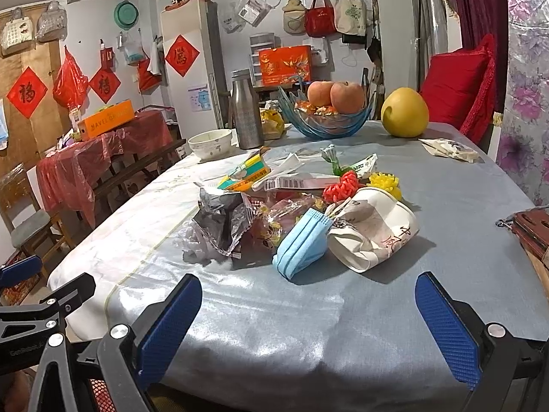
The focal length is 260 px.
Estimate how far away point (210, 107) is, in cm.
237.0
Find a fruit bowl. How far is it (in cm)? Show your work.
Position in the image: (316, 127)
Opposite edges: (281, 112), (368, 119)
Size in pixels = sqrt((368 - 281)^2 + (119 - 112)^2) = 87 px
Physical size ≈ 22.1 cm
Depth = focal length * physical size / size in pixels = 260 * 22.1 / 87 = 66.0 cm
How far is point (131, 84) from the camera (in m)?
2.24
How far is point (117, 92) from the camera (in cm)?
206.8
